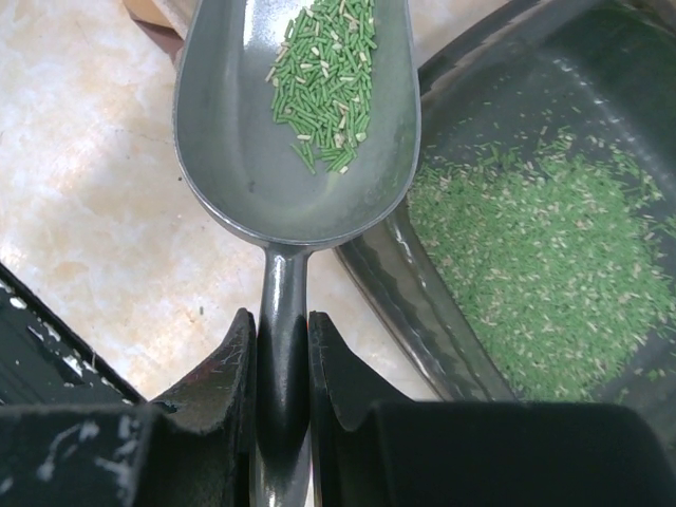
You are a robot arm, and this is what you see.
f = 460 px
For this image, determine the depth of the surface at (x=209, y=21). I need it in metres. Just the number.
0.136
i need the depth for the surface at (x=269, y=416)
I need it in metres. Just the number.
0.115
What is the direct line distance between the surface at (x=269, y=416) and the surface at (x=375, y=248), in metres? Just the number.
0.149
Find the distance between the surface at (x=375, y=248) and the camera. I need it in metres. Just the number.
0.253
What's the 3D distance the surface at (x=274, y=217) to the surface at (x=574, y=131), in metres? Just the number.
0.310
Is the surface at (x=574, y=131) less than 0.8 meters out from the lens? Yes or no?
Yes.
